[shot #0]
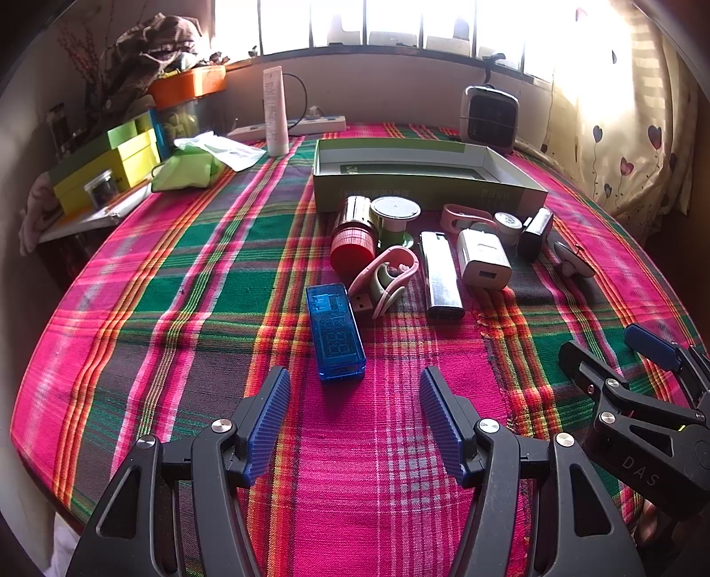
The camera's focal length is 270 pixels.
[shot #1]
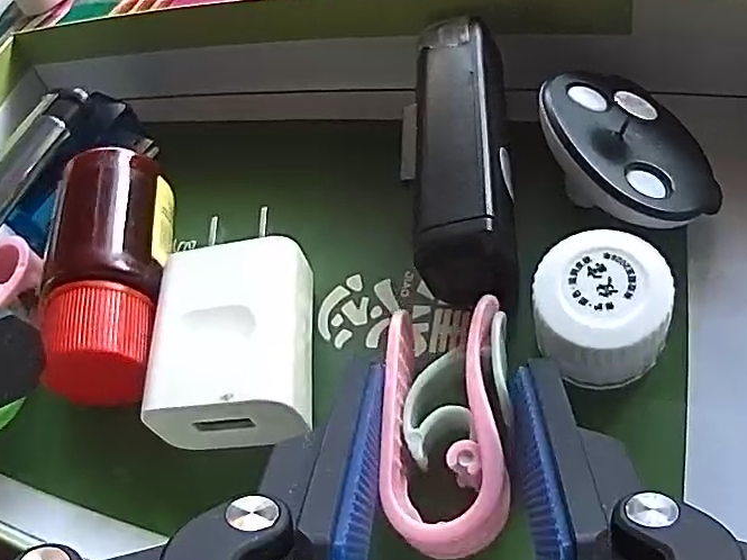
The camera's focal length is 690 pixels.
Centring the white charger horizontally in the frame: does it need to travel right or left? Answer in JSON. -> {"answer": "right"}
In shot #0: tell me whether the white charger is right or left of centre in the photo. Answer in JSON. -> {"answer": "right"}
